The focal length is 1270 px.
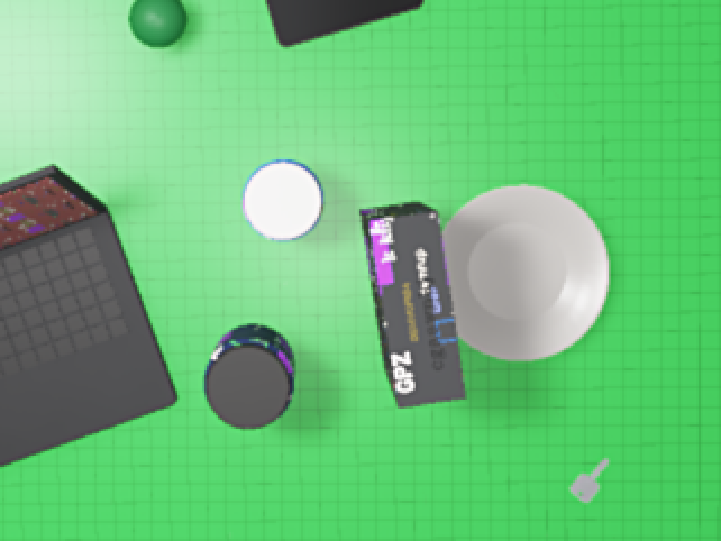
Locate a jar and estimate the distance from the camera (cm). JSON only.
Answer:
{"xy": [284, 200], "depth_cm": 115.5}

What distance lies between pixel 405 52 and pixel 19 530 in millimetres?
617

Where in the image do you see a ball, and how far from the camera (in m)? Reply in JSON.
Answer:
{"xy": [158, 19], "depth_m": 1.177}

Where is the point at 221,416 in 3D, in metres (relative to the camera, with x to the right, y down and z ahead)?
(-0.126, 0.131, 1.146)

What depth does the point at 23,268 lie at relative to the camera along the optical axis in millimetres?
1237

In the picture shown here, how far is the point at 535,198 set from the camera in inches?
49.16

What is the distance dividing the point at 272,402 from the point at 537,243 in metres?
0.315

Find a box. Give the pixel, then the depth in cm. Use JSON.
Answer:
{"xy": [412, 304], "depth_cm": 107.1}

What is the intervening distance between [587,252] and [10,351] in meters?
0.577

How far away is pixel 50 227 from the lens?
3.991 feet

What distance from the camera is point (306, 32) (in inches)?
48.49

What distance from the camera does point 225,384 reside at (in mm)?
1143

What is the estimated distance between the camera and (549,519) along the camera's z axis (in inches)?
51.08

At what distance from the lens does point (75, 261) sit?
123.9cm

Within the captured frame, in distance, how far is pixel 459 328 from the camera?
49.39 inches

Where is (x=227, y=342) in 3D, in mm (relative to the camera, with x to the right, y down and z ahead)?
(-122, 66, 1167)
